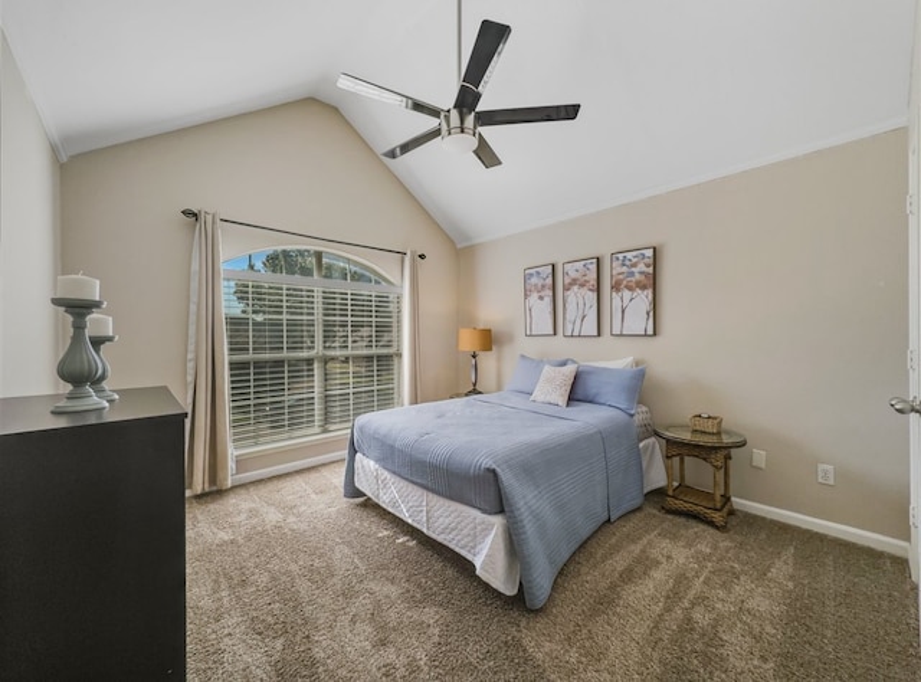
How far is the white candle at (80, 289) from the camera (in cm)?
108.3
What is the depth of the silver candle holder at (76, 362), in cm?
111.8
